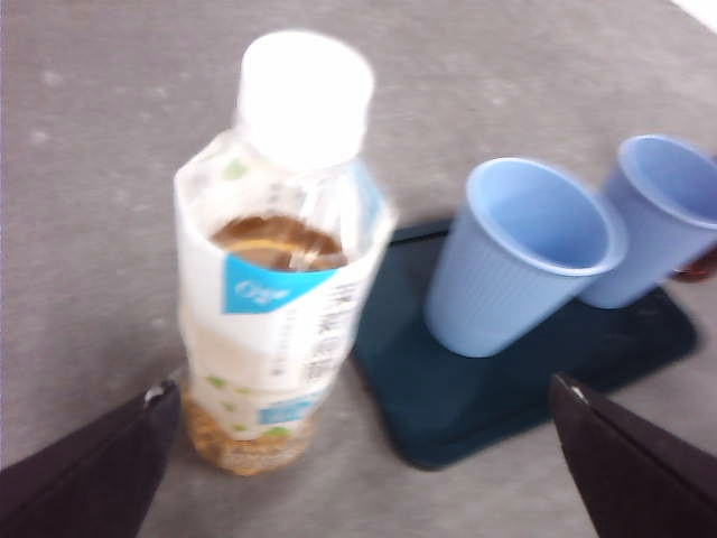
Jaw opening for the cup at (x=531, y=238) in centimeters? 7.9
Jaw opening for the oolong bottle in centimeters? 5.7
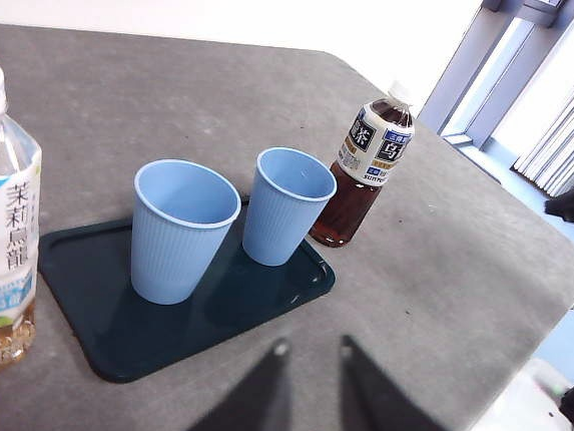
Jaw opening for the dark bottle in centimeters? 6.1
